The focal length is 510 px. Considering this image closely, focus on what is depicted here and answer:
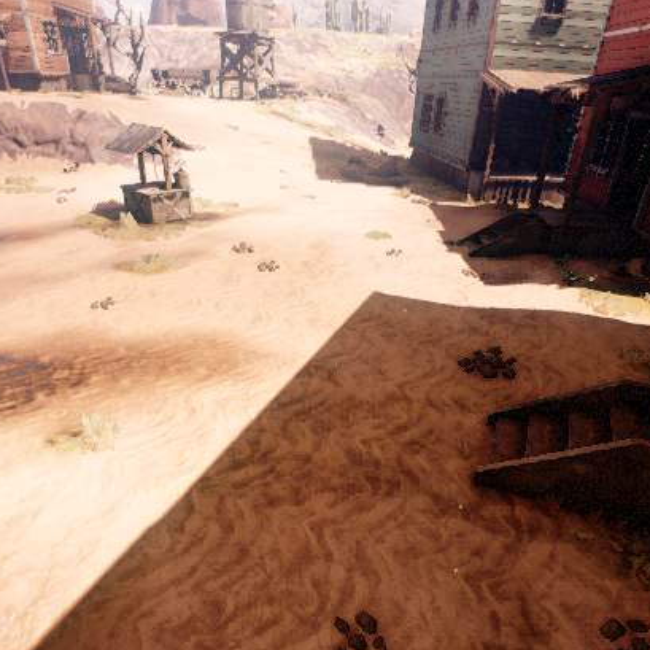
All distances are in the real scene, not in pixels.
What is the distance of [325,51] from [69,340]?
46.0 meters

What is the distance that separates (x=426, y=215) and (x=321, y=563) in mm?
13960

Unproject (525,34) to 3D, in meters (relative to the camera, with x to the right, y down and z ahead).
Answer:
(6.83, -9.78, 18.35)

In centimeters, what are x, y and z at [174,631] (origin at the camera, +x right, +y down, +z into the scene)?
(-111, 227, 355)

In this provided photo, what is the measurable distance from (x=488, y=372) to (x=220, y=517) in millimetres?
4312

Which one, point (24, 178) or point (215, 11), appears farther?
point (215, 11)

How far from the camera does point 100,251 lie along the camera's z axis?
11.8 m

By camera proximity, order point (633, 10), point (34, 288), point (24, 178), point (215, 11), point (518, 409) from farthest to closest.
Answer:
1. point (215, 11)
2. point (24, 178)
3. point (633, 10)
4. point (34, 288)
5. point (518, 409)

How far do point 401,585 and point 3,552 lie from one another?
3335 millimetres

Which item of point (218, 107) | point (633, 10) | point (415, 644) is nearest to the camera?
point (415, 644)

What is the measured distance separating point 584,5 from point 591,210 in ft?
29.1

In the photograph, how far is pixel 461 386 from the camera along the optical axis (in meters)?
6.89

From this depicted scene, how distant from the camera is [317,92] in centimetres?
4069

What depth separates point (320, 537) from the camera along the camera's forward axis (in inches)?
173

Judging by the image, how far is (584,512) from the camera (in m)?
4.75

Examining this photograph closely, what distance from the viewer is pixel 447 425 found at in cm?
605

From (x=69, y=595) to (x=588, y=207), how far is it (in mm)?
14855

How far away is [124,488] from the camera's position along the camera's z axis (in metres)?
4.86

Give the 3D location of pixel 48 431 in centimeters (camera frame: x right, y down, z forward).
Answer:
(-312, 122, 567)

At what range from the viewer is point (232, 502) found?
187 inches

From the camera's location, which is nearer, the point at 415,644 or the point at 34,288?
the point at 415,644

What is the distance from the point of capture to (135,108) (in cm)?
2558

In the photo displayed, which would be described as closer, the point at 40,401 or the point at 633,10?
the point at 40,401
